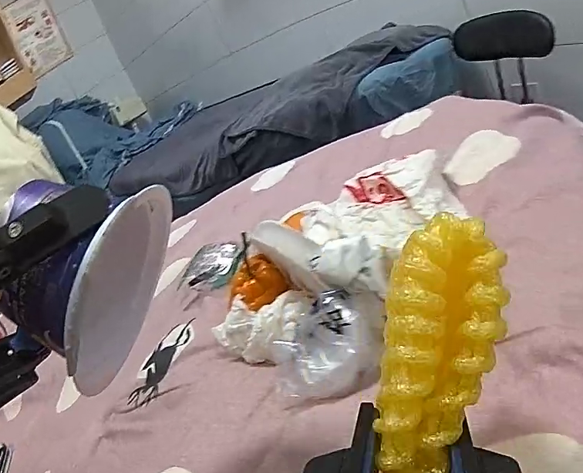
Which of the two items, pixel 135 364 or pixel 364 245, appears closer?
pixel 364 245

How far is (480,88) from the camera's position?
1.29m

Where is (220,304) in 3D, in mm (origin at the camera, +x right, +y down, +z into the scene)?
(-66, 60, 429)

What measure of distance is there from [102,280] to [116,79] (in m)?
3.19

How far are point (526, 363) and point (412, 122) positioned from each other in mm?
394

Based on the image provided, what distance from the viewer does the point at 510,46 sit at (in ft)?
3.50

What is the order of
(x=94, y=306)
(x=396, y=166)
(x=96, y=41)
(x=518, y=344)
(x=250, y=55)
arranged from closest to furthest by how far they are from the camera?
(x=94, y=306), (x=518, y=344), (x=396, y=166), (x=250, y=55), (x=96, y=41)

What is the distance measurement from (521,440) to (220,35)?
2.24 m

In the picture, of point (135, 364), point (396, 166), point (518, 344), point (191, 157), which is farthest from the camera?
point (191, 157)

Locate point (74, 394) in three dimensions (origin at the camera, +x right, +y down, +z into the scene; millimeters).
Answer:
(-263, 168, 493)

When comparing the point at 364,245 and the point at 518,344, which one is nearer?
the point at 518,344

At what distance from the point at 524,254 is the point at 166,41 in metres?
2.58

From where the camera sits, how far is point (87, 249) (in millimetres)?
161

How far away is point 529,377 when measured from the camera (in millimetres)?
179

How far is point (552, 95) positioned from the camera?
1.20 metres

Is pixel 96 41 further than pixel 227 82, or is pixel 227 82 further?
pixel 96 41

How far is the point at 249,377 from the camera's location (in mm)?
323

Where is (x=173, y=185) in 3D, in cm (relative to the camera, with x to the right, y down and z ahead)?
(-39.7, -17.4, 154.4)

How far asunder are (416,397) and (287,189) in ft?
1.60

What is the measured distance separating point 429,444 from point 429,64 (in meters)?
1.16

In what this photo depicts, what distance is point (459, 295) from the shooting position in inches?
4.00

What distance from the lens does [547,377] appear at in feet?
0.57

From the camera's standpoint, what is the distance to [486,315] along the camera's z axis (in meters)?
0.10
